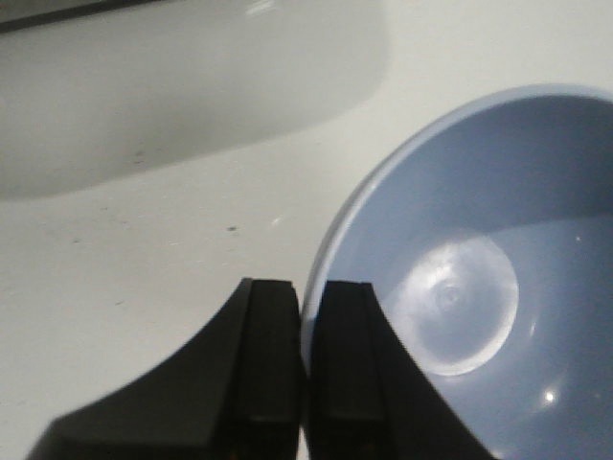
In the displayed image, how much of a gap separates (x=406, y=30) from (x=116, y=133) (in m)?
0.188

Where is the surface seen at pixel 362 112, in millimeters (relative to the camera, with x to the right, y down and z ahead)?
(34, -59, 291)

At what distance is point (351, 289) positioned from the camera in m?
0.111

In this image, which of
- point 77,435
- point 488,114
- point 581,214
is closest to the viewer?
point 77,435

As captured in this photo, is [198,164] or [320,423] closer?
[320,423]

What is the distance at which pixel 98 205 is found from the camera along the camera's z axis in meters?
0.265

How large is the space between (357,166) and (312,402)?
0.215 metres

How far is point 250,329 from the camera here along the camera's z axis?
0.312 ft

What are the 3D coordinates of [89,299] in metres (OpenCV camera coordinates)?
(-0.120, 0.050, 0.261)

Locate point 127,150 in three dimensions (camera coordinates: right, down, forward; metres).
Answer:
(-0.102, -0.033, 0.269)

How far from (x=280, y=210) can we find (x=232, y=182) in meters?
0.032

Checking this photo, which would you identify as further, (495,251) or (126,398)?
(495,251)

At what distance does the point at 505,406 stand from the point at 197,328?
0.167 metres

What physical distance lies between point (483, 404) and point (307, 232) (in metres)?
0.142

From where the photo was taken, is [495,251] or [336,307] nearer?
[336,307]

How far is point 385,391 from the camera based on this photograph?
0.078m

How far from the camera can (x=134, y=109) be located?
0.892ft

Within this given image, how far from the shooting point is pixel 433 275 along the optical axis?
0.531 ft

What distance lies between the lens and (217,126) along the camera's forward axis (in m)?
0.277

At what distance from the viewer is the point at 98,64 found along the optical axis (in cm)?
27.1

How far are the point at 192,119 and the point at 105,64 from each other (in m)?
0.057

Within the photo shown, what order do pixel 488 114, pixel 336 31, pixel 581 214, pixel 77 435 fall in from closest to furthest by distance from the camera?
pixel 77 435
pixel 488 114
pixel 581 214
pixel 336 31

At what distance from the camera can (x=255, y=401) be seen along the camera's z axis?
7.7 centimetres
